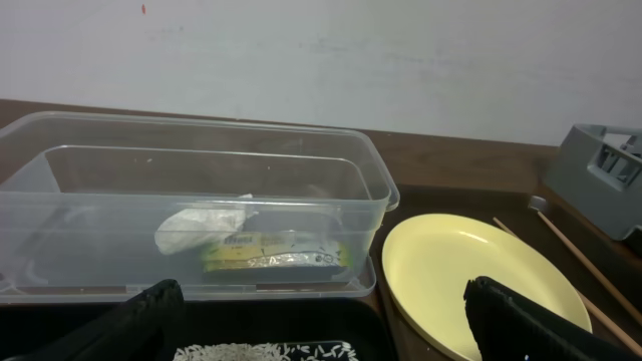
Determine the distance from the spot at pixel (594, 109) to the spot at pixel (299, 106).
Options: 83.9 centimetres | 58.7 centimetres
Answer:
58.7 centimetres
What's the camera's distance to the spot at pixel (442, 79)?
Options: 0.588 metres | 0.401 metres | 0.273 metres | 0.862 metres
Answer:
0.588 metres
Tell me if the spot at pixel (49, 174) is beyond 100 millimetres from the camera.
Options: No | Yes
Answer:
Yes
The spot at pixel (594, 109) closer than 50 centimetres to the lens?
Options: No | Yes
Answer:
No
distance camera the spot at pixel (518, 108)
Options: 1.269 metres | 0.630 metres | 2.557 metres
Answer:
0.630 metres
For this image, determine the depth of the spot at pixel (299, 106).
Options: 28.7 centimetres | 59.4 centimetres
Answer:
59.4 centimetres
